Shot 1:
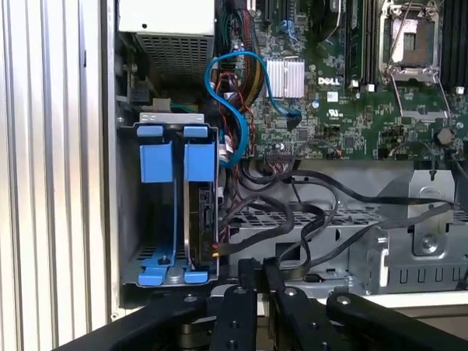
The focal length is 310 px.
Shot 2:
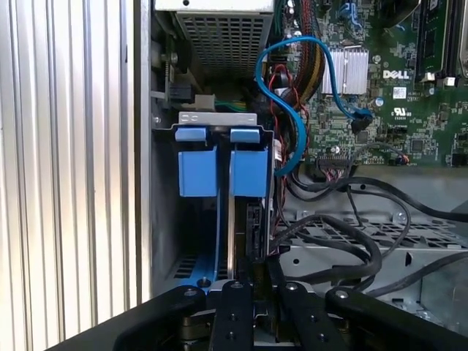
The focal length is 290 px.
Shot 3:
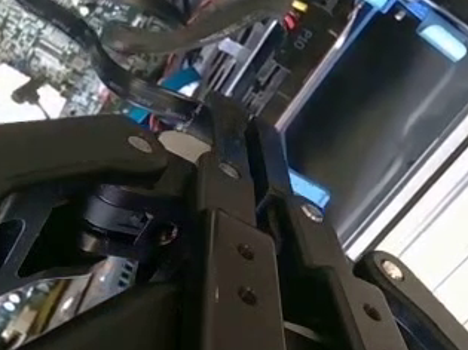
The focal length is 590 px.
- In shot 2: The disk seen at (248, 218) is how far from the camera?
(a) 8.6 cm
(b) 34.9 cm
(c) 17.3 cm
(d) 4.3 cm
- c
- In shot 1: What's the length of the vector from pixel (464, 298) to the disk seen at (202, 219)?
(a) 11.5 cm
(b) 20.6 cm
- b
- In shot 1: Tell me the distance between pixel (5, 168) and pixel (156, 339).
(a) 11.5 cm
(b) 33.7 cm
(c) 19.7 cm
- b
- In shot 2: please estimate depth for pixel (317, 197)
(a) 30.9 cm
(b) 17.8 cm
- a
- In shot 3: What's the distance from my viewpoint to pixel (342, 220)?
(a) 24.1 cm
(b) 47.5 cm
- a
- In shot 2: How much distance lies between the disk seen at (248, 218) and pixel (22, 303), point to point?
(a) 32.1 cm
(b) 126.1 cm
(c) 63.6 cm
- a
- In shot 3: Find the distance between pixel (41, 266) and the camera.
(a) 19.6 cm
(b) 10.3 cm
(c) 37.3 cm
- b
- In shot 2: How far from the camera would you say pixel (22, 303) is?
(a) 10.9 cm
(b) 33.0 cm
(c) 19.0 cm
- b
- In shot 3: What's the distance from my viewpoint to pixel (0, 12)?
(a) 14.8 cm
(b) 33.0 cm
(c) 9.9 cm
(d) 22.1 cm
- b
